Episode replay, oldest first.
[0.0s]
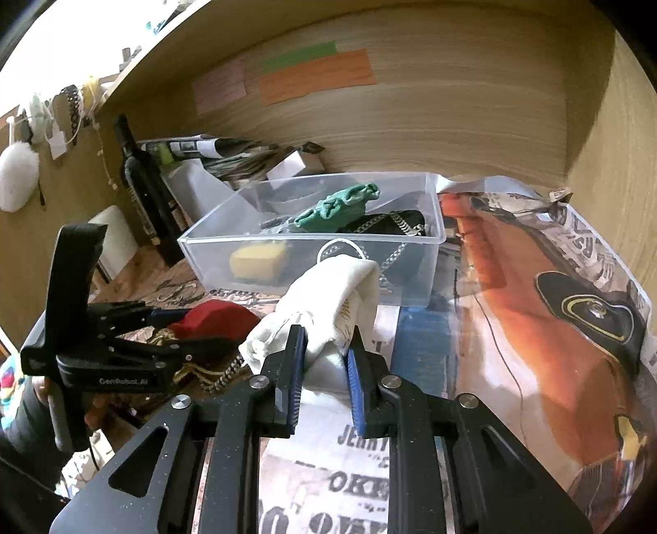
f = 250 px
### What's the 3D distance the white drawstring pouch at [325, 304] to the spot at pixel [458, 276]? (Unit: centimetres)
approx. 17.1 centimeters

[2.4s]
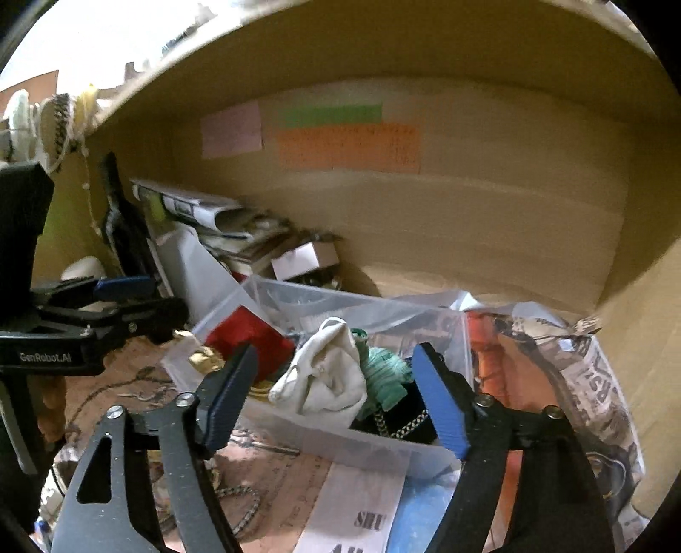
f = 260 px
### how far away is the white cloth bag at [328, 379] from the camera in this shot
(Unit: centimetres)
approx. 17.8 centimeters

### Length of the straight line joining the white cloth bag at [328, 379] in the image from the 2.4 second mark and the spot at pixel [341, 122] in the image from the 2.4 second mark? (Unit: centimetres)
approx. 30.1 centimeters

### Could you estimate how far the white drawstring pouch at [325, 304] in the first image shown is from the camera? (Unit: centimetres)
approx. 11.6 centimeters

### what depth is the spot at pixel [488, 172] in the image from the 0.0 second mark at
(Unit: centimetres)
approx. 31.1 centimeters

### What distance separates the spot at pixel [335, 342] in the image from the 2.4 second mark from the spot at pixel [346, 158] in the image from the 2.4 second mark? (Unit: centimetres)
approx. 24.1 centimeters

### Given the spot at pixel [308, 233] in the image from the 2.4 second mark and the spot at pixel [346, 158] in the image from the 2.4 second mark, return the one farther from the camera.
the spot at pixel [308, 233] in the image from the 2.4 second mark

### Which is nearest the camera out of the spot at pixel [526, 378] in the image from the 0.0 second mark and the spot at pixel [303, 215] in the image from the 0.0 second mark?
the spot at pixel [526, 378] in the image from the 0.0 second mark

